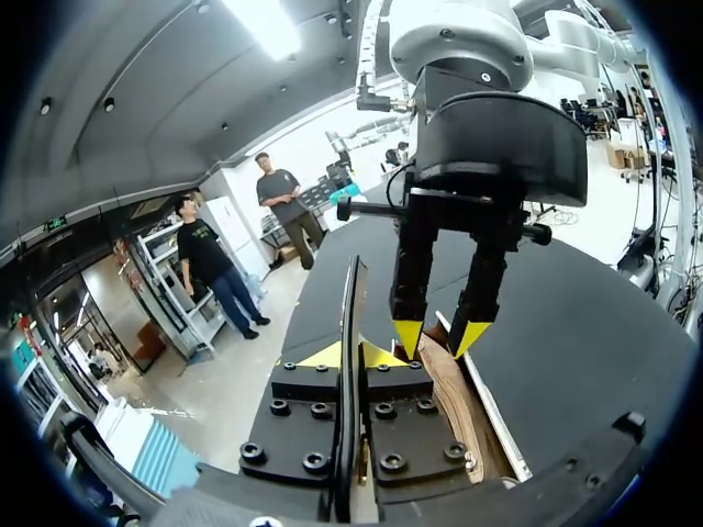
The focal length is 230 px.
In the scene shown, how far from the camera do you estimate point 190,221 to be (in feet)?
7.446

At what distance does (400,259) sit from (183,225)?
2914 mm

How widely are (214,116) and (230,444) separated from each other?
5.339 metres

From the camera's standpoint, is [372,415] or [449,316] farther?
[449,316]

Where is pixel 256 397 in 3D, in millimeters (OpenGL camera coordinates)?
(-805, -1163, -1607)

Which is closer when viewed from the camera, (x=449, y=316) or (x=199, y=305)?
(x=449, y=316)

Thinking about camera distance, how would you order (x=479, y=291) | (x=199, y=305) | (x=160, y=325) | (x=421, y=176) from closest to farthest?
(x=421, y=176), (x=479, y=291), (x=160, y=325), (x=199, y=305)

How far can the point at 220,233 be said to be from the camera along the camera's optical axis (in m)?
4.161

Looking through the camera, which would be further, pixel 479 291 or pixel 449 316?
pixel 449 316

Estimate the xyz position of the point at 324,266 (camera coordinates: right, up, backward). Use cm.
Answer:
(-11.1, -2.2, -96.3)

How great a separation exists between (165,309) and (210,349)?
0.877 metres

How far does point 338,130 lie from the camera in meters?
1.418

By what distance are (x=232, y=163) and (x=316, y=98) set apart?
2.696 m

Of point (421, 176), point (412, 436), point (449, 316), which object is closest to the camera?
point (412, 436)

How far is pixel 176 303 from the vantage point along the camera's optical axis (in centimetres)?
249.9

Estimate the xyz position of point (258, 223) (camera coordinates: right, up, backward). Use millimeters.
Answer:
(-2290, 930, -5384)

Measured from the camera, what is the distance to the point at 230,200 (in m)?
4.910

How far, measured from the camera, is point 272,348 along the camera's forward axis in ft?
7.400

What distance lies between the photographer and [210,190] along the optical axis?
490.3 cm

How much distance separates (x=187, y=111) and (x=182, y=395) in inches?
179.62

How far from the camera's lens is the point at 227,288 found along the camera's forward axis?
8.228 ft

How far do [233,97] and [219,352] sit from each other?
15.186 feet

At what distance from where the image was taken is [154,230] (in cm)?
280.0
